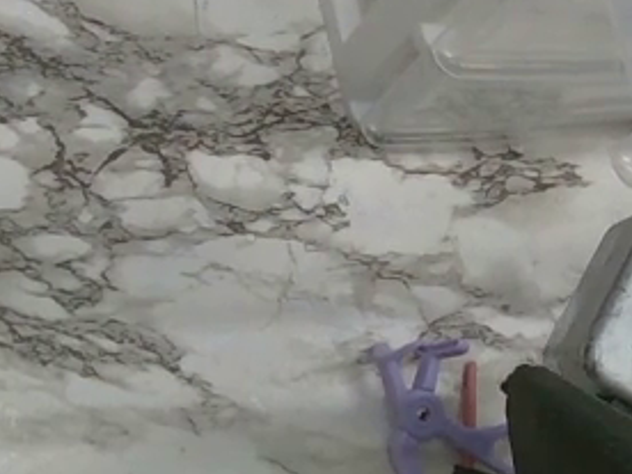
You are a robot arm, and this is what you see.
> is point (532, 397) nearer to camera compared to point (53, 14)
yes
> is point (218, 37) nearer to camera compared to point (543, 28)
no
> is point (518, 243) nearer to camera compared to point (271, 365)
no
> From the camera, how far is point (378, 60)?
about 0.351 meters
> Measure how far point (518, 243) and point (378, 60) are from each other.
about 0.106 meters
